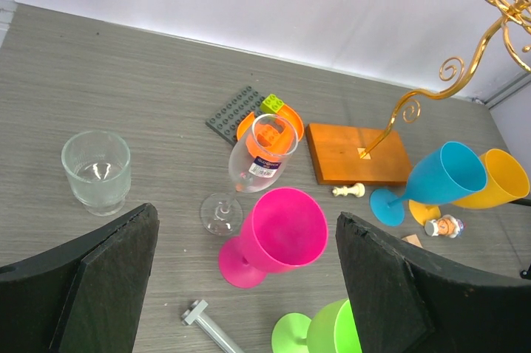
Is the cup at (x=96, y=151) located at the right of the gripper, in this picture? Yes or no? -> no
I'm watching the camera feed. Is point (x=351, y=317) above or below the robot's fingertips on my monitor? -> In the image, point (x=351, y=317) is below the robot's fingertips.
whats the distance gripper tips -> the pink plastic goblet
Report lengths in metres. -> About 0.258 m.
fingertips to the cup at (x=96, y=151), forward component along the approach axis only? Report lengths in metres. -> 0.184 m or so.
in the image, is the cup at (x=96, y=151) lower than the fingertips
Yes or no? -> No.
